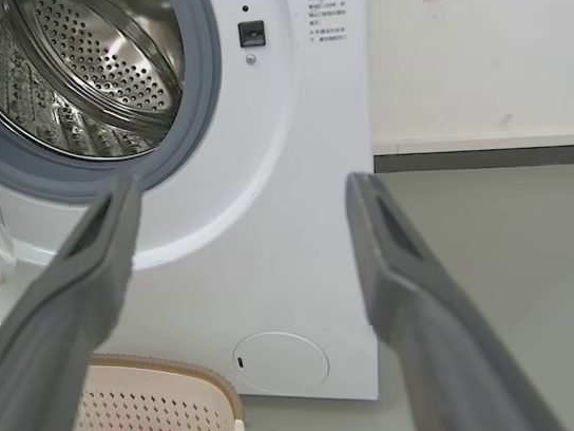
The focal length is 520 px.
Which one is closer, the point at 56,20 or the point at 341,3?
the point at 341,3

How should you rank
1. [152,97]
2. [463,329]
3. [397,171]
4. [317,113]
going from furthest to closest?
[397,171]
[152,97]
[317,113]
[463,329]

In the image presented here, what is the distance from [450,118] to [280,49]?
72.5 centimetres

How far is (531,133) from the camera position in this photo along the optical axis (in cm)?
108.8

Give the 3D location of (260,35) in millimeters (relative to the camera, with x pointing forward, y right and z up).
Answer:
(438, -24, 156)

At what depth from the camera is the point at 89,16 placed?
2.643 ft

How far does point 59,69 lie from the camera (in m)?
0.822

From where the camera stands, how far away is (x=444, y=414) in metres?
0.073

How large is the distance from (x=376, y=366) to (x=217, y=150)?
32.0 centimetres

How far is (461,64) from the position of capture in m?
1.018

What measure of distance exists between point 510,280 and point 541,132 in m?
0.381

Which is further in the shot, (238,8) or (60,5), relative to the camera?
(60,5)

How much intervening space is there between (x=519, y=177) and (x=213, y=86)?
0.828m

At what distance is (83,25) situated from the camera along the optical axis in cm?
80.8

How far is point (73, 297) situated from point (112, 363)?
56.3 cm

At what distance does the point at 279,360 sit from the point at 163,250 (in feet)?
0.648

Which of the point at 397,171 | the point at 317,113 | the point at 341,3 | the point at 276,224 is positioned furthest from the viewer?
the point at 397,171

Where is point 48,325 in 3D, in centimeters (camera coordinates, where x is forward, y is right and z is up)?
(7.5, -3.5, -1.6)

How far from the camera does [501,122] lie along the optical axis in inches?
42.49

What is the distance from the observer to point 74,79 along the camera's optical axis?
0.832 m

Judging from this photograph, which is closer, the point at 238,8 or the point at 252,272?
the point at 238,8

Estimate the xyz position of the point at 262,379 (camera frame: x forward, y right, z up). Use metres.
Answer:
(0.668, -0.034, -0.201)

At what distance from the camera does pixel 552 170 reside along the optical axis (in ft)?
3.649
